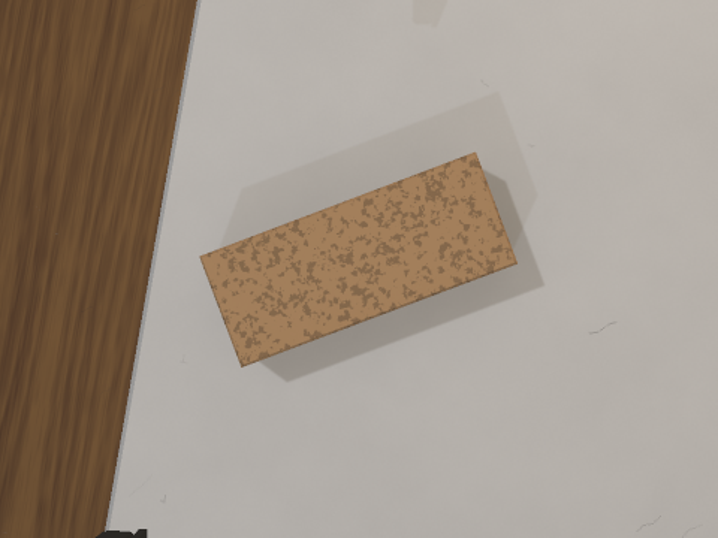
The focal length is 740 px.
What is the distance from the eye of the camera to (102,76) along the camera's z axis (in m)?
0.958

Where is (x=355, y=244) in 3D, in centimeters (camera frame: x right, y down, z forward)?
(-0.1, -0.8, 22.9)

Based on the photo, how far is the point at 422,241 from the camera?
228mm

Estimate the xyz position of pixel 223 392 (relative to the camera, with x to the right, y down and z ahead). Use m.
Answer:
(-0.046, 0.042, 0.255)

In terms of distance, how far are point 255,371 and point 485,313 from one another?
0.081 metres

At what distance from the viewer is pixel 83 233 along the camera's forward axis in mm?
961

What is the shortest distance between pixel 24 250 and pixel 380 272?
856mm

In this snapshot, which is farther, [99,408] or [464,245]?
[99,408]

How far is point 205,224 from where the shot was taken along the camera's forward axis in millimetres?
254

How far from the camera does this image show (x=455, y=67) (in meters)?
0.250

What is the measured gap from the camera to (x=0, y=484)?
96.9 centimetres

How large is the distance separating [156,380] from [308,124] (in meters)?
0.102

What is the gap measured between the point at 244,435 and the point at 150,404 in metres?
0.034

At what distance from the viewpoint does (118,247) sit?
3.147ft

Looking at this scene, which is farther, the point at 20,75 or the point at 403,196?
the point at 20,75

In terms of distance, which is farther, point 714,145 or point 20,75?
point 20,75

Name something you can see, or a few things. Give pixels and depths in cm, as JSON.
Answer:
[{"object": "box", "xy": [358, 259], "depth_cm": 22.9}]

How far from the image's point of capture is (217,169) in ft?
0.833
